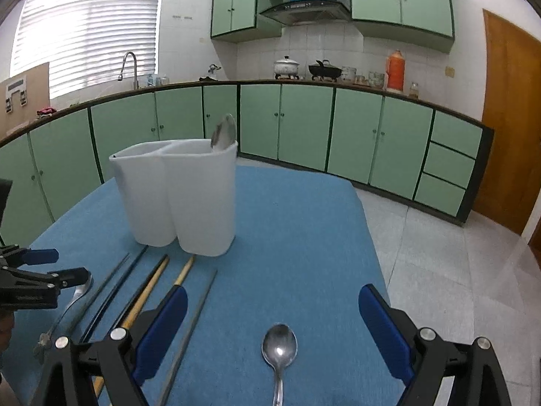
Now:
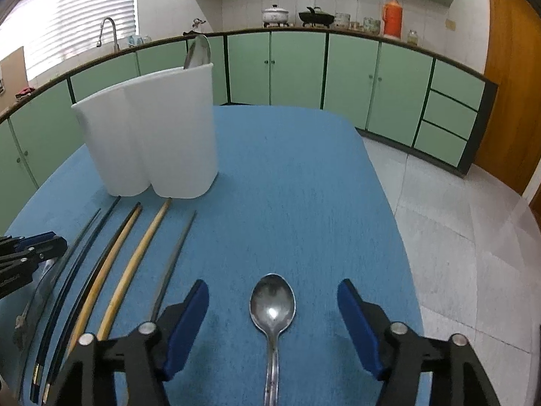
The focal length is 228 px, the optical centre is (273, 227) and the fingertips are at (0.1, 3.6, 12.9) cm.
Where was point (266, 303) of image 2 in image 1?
[275, 344]
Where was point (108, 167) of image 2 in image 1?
[139, 218]
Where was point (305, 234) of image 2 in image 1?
[308, 292]
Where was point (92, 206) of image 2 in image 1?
[119, 249]
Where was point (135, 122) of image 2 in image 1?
[168, 186]
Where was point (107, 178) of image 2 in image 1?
[138, 229]
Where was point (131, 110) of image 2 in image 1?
[167, 177]
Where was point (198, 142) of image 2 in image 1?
[224, 211]
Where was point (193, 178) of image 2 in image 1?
[215, 240]
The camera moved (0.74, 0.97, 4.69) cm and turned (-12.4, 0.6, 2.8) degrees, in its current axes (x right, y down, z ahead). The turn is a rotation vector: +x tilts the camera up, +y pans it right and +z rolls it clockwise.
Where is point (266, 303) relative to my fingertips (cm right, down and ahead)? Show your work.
Same point in image 1: (275, 344)
Lens distortion: too large to triangulate
Estimated depth: about 13.3 cm
Right of the camera: about -0.4 cm
Down from the camera: about 4.6 cm
From the fingertips = (right, down, depth) - fingertips = (-0.4, 4.6, 13.3) - (0.1, 3.6, 12.9) = (-0.5, 1.0, 0.4) cm
Is that point where the fingertips would close? maybe
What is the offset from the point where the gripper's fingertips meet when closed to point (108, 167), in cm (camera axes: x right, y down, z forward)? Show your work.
Same point in image 1: (139, 218)
Lens distortion: too large to triangulate
Estimated depth: about 19.0 cm
Right of the camera: about -17.7 cm
Down from the camera: about -6.4 cm
From the fingertips = (right, down, depth) - fingertips = (-17.7, -6.4, 19.0) - (0.1, 3.6, 12.9) = (-17.8, -10.0, 6.1) cm
Is that point where the fingertips would close? no
